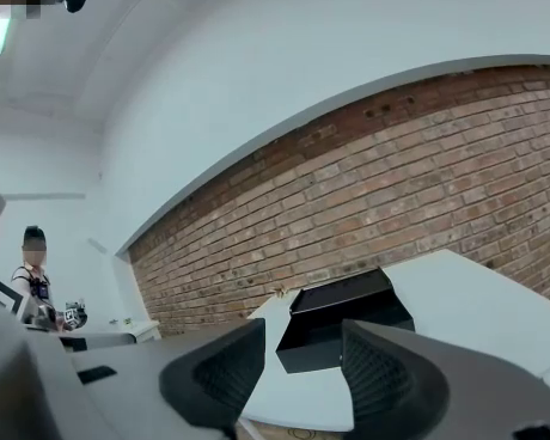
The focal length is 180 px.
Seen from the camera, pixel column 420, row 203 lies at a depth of 542 mm.
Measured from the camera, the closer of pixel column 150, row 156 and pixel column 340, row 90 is pixel column 340, row 90.
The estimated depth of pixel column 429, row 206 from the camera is 524 mm.
